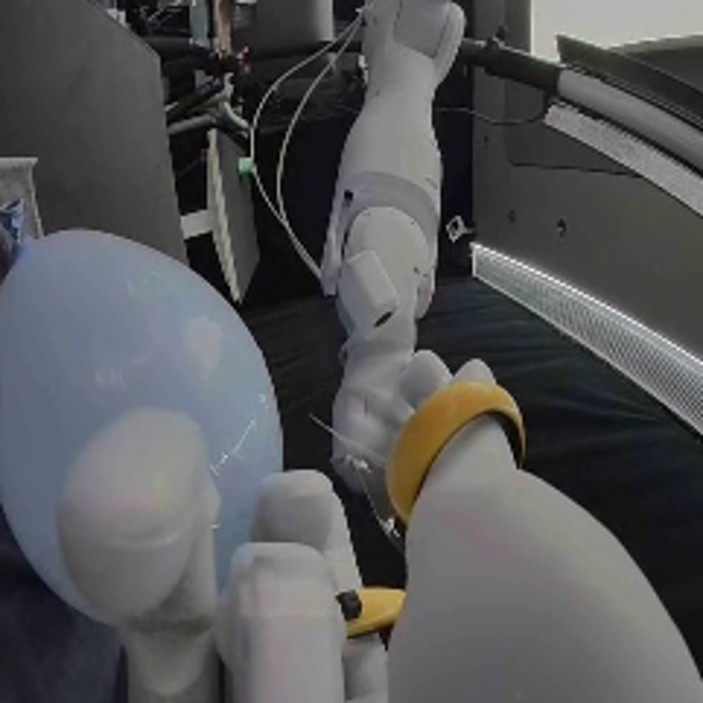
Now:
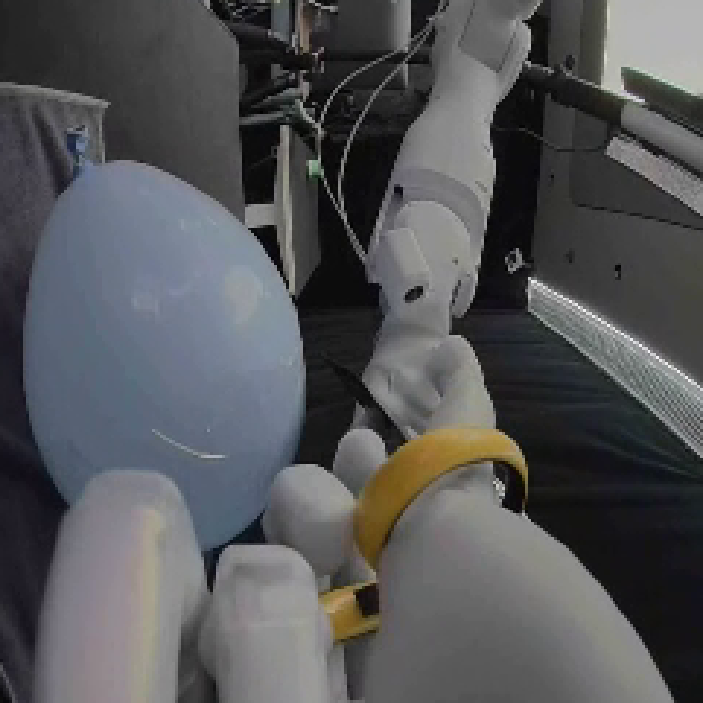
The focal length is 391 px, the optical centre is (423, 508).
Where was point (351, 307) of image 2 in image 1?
[296, 300]
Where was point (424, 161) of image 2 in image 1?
[372, 165]
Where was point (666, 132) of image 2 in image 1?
[604, 97]
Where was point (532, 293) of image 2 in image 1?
[476, 258]
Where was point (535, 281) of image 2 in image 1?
[478, 246]
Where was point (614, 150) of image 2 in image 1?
[553, 118]
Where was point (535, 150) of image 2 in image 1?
[469, 119]
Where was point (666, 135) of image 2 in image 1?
[604, 100]
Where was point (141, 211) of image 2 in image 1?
[94, 292]
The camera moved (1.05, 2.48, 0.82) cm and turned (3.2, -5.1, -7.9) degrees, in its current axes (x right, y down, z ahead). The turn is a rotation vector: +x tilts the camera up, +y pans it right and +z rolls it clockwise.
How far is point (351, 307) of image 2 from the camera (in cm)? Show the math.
In image 1: (296, 300)
Lens distortion: too large to triangulate
Depth: about 253.8 cm
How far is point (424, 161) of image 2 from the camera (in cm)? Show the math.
In image 1: (372, 165)
Lens distortion: too large to triangulate
Depth: about 31.1 cm
